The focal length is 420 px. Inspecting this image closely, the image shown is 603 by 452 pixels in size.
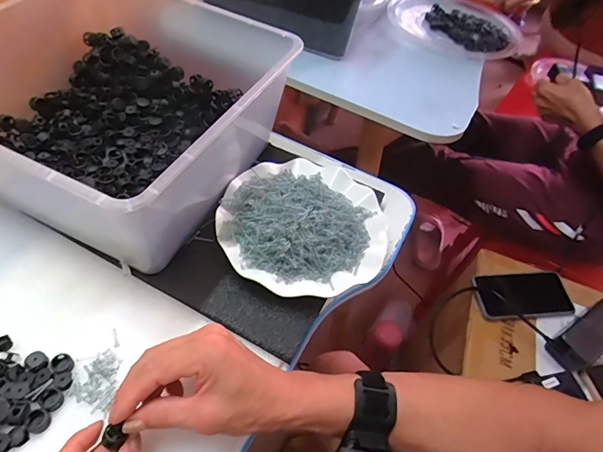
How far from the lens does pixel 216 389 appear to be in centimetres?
30.4

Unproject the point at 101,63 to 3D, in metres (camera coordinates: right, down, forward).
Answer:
(-0.258, -0.210, 0.542)

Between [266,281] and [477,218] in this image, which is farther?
[477,218]

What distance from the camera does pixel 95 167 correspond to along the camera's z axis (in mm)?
495

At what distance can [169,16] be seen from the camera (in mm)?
618

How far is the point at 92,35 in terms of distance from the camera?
540 millimetres

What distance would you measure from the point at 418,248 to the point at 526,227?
1.673 ft

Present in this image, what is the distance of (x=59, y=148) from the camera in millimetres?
496

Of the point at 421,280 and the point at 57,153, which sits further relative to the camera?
the point at 421,280

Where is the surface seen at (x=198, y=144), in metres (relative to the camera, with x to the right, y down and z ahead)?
(-0.084, -0.066, 0.344)

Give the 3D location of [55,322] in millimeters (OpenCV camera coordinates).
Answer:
(-227, 89, 387)

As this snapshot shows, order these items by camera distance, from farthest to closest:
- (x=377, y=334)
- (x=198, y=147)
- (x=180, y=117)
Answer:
(x=377, y=334) → (x=180, y=117) → (x=198, y=147)

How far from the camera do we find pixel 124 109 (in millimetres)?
549

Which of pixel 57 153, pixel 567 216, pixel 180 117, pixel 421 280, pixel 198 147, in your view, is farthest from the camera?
pixel 421 280

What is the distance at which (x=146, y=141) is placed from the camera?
0.526 metres

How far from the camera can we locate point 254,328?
0.400 m

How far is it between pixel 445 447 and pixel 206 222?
0.315 metres

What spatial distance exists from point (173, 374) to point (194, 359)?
0.063ft

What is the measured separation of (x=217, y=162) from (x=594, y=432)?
0.417 meters

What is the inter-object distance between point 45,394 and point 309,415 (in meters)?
0.218

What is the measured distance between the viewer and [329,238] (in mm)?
437

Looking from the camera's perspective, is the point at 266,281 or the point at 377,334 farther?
the point at 377,334

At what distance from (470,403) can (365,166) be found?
493 millimetres
